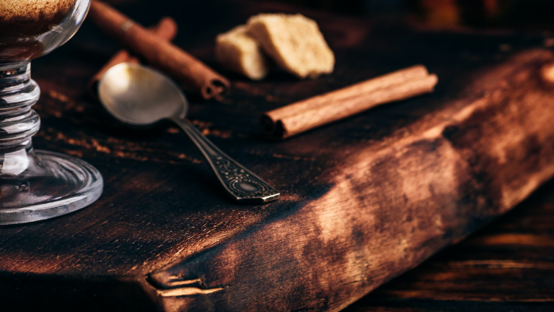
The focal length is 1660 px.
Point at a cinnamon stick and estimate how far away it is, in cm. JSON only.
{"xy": [348, 101], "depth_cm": 51.8}
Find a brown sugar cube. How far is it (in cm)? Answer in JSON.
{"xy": [293, 42], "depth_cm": 55.9}
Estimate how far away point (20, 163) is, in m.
0.485
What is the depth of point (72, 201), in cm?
46.0
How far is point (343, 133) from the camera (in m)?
0.506
